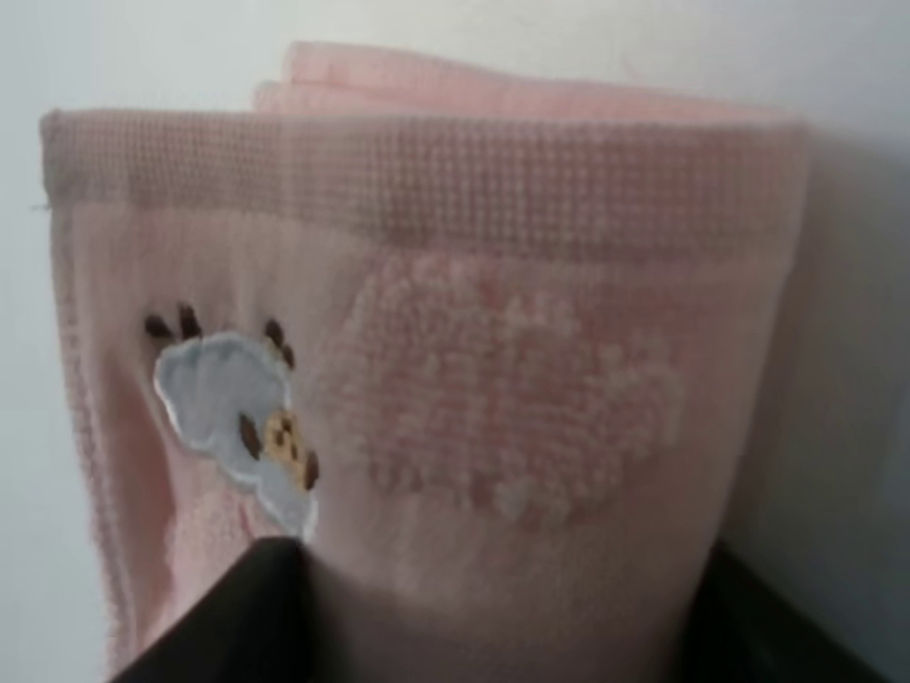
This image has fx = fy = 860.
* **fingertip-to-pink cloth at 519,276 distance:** 5 centimetres
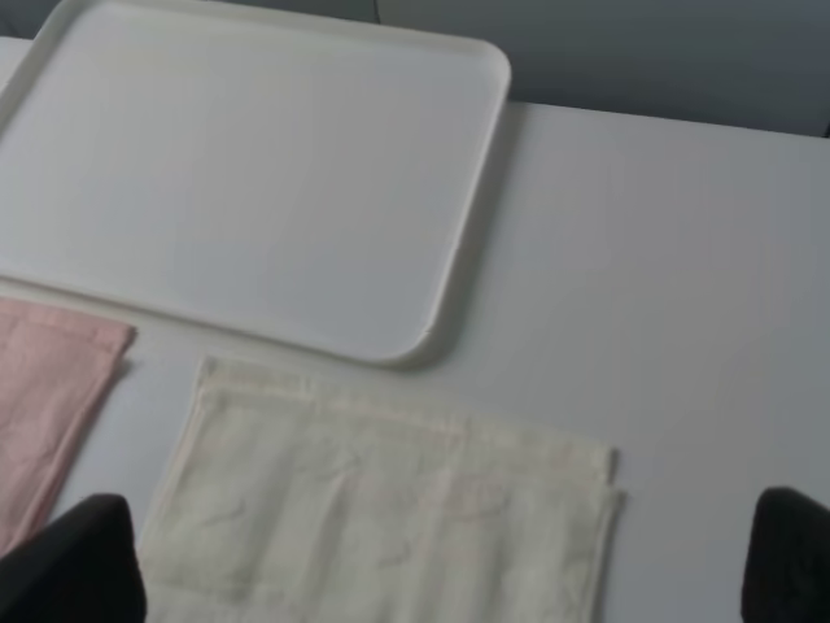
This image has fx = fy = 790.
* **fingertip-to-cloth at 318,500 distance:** 35 centimetres
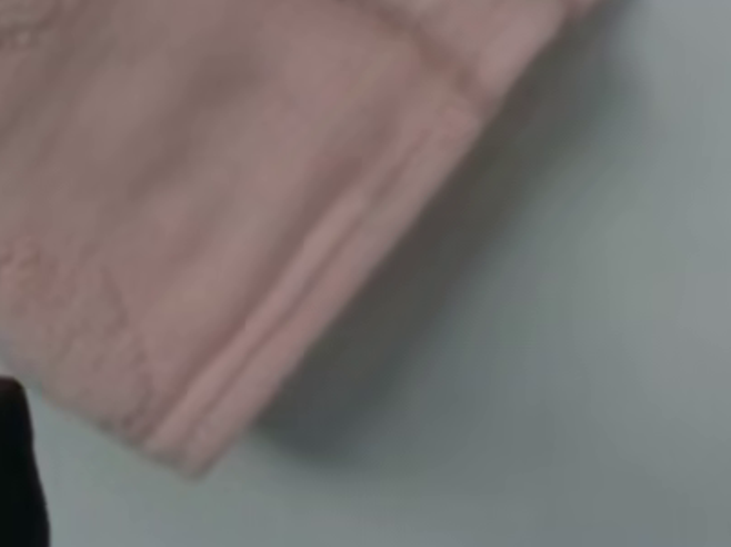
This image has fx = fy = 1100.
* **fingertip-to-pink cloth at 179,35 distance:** 8 centimetres
